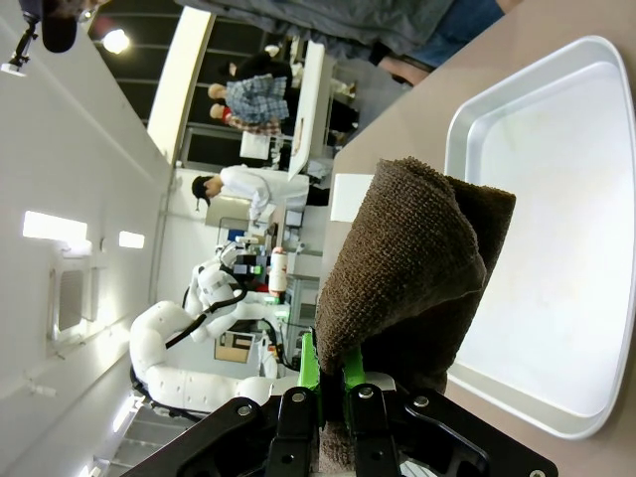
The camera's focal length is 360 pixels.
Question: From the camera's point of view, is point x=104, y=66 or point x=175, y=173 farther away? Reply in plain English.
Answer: Point x=175, y=173.

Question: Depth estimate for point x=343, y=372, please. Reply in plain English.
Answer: Around 12 centimetres.

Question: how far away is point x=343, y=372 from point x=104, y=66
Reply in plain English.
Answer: 364 centimetres

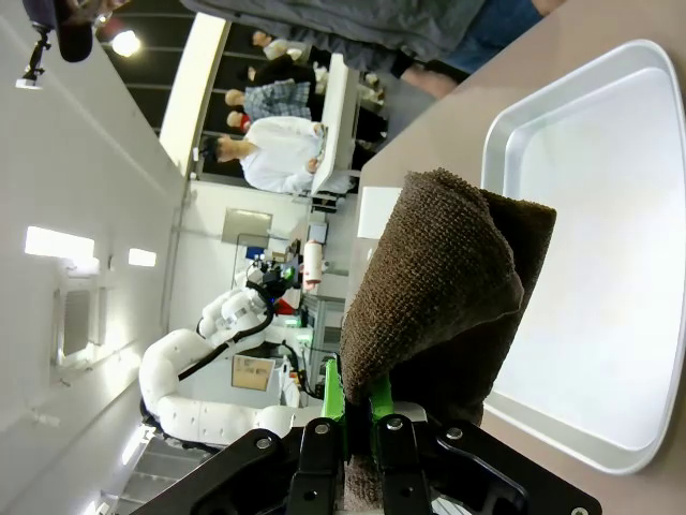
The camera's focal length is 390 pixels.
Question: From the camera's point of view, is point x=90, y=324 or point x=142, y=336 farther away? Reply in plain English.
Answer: Point x=142, y=336.

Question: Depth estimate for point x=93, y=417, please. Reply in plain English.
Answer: Around 283 centimetres.

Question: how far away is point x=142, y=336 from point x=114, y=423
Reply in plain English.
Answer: 126 centimetres

